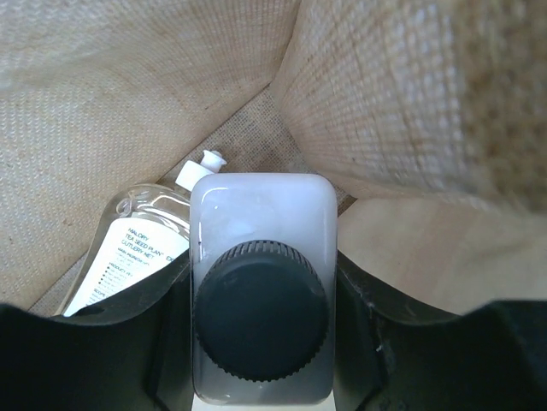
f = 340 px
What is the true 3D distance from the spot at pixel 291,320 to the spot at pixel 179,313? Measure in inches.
1.5 inches
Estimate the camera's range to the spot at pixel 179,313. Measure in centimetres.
10.3 centimetres
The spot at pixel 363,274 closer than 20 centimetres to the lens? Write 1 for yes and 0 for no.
1
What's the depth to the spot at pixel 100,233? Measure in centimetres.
20.8 centimetres
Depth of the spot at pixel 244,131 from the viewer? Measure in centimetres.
25.5 centimetres
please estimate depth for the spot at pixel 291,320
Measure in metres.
0.085 metres
